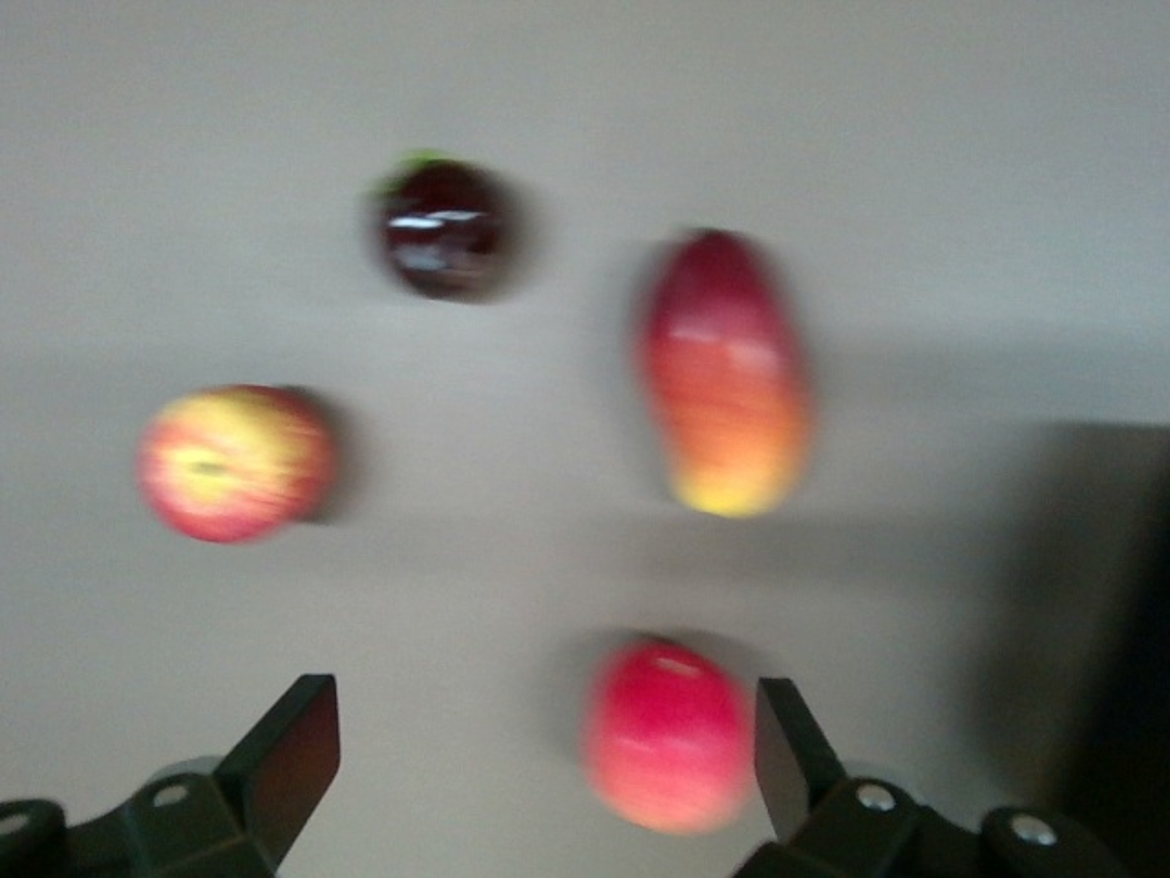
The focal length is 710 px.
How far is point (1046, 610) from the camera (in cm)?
33.7
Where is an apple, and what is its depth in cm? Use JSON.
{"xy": [238, 458], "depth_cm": 30.4}
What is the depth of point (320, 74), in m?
0.34
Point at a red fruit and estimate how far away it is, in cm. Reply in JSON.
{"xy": [721, 357], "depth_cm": 28.0}
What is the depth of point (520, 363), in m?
0.35
